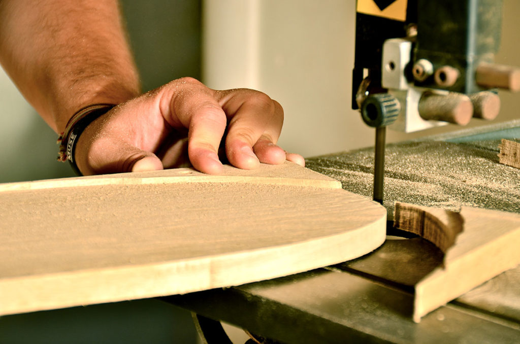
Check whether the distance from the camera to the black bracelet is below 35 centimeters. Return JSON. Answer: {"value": false}
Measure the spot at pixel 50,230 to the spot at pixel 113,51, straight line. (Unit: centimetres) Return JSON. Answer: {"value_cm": 25.8}
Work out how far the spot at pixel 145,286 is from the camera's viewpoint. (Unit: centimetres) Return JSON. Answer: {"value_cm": 29.8}
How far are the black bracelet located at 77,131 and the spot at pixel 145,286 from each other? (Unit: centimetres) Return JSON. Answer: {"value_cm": 19.9}
